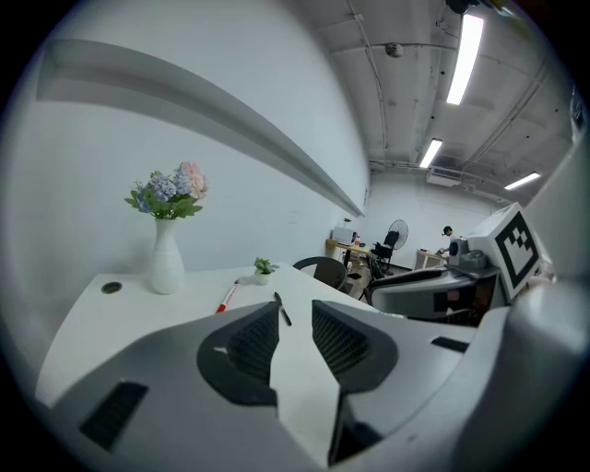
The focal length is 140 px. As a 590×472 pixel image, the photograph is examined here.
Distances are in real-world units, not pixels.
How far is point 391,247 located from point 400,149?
2.702 meters

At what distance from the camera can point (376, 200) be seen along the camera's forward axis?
14.262ft

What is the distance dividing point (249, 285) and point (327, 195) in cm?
162.5

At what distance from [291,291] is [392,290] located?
1.268 feet

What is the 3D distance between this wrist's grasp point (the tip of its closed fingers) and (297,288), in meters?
0.406

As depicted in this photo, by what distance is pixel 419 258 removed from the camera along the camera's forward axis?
10.954 feet

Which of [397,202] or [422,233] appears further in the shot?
[397,202]

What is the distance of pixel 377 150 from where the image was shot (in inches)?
120.43

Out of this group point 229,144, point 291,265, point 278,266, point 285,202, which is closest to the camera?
point 278,266

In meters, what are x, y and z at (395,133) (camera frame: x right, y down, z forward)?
(2.214, -2.282, 2.270)

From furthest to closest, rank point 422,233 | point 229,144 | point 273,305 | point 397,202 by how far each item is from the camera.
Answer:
point 397,202
point 422,233
point 229,144
point 273,305

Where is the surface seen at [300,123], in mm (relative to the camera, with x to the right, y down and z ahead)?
(29, -750, 776)

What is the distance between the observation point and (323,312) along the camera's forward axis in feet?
0.312

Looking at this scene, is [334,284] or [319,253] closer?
[334,284]

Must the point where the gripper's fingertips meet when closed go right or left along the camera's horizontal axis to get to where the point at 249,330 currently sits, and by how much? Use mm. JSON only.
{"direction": "left", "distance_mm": 36}

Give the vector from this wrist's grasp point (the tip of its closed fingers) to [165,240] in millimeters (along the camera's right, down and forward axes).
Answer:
(-338, -44, 169)

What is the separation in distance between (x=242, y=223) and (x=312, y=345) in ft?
2.358

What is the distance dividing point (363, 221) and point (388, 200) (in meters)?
1.122

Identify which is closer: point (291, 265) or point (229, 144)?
point (229, 144)

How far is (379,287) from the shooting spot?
129 millimetres

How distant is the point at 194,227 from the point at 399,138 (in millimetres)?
4083

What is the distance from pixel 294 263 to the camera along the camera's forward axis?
142.6 cm

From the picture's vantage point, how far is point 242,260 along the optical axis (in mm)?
855

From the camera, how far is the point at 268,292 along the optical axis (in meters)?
0.428

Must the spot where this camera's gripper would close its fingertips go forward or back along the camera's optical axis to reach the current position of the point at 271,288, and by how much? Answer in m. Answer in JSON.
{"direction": "forward", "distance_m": 0.351}

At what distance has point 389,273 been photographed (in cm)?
343.4

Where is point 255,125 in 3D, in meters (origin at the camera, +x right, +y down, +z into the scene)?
(-0.215, -0.599, 0.626)
